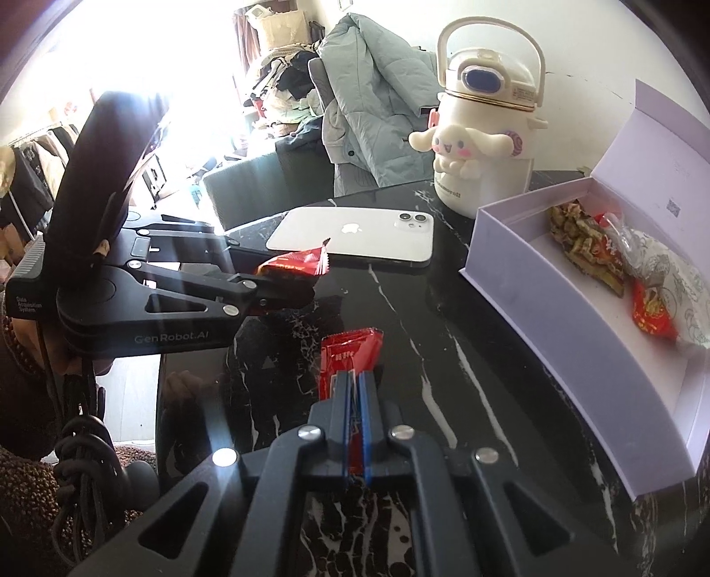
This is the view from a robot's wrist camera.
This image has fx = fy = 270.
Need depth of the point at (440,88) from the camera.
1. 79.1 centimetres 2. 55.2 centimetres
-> 2.
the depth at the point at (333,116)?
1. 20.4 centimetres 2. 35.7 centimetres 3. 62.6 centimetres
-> 3.
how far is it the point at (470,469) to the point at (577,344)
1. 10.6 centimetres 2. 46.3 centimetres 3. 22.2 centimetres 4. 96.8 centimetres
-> 1.
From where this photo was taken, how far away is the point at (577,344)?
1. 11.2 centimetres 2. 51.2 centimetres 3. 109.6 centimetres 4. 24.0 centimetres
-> 1.
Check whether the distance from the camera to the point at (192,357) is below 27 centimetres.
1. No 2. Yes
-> 2.
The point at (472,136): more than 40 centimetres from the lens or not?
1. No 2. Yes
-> 1.
